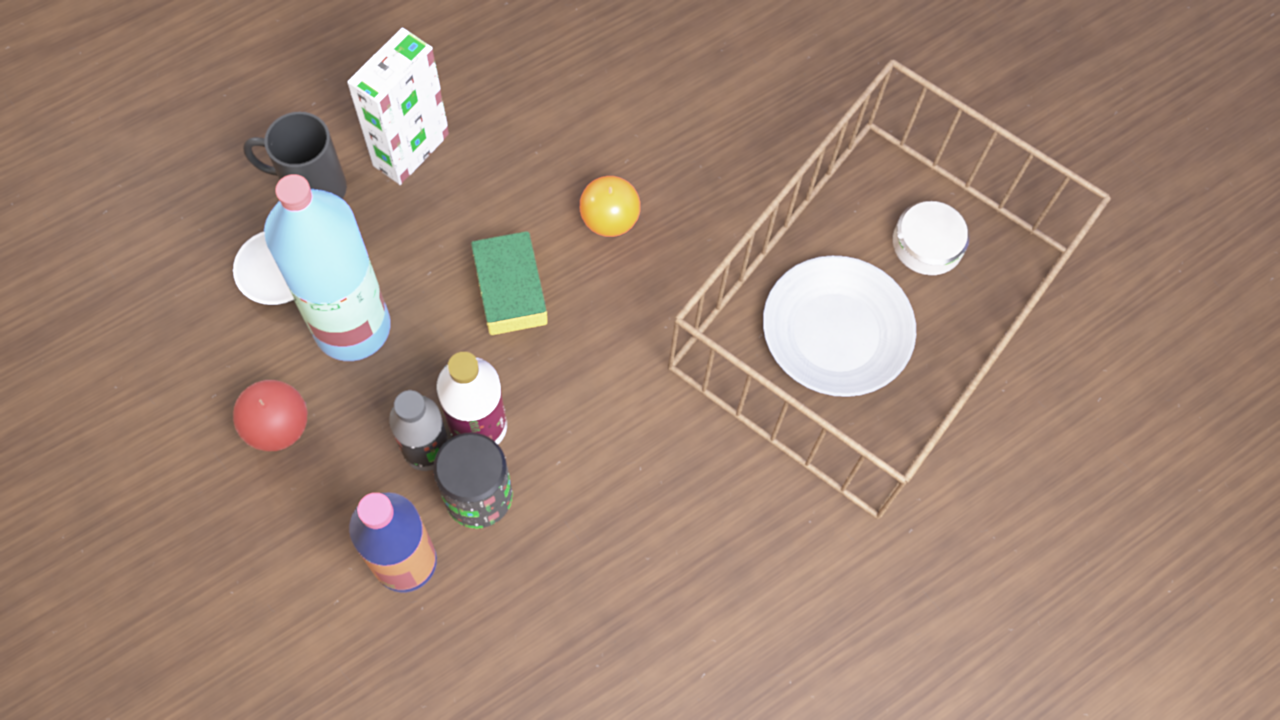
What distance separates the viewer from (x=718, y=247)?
1524mm

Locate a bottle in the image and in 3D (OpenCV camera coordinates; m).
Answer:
(472, 397), at (-0.169, 0.038, 1.291)

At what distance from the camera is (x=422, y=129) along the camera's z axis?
4.936 ft

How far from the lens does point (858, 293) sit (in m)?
1.500

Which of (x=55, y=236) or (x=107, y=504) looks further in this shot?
(x=55, y=236)

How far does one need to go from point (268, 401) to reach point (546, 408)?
0.300 meters

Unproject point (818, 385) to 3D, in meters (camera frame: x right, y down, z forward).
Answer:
(0.200, 0.029, 1.439)

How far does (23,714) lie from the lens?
129.7 centimetres

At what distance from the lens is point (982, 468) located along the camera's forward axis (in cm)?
143.1

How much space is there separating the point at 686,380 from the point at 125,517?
62.7cm

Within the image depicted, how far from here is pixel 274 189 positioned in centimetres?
153.4

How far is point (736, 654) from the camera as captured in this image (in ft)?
4.408

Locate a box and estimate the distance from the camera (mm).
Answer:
(400,105), 1426 mm

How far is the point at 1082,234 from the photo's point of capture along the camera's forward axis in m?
1.389

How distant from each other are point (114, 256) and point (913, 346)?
92.9 centimetres

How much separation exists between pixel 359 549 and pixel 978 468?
0.680 meters

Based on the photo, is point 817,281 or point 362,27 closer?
point 817,281

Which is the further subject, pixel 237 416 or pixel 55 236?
pixel 55 236

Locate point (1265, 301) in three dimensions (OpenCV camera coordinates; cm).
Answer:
(74.2, -6.9, 152.1)
